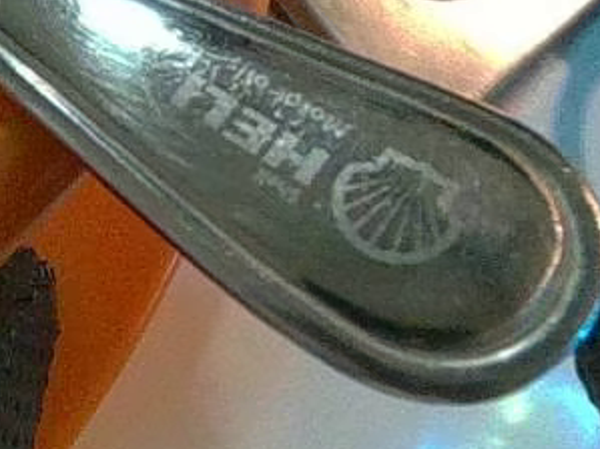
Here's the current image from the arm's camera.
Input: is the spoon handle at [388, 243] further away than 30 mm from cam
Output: Yes
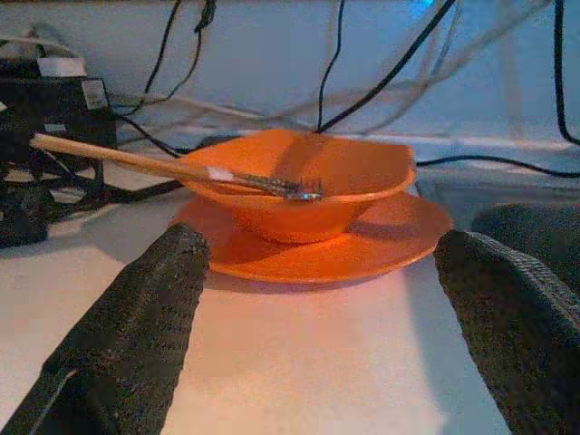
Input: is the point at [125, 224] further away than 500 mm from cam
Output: No
